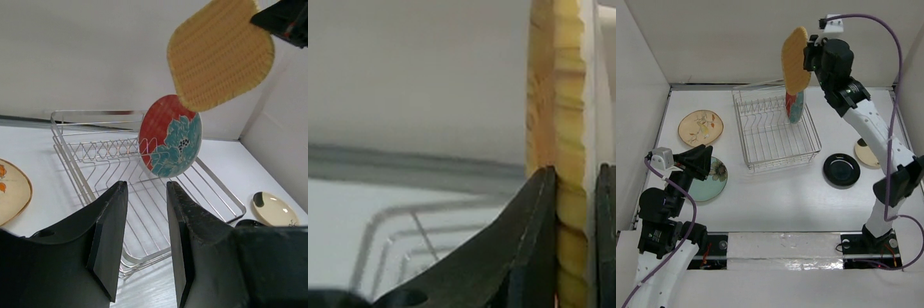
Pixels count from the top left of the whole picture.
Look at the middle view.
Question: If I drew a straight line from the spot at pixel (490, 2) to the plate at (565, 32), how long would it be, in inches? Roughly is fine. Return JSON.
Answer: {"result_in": 16}

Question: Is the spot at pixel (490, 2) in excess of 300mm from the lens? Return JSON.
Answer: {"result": true}

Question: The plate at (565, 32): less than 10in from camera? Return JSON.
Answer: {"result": true}

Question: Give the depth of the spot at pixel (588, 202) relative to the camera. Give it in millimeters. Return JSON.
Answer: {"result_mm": 114}

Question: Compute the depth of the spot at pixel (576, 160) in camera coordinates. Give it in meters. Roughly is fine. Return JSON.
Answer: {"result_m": 0.14}

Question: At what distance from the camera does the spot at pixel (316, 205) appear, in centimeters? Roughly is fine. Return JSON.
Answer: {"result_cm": 78}

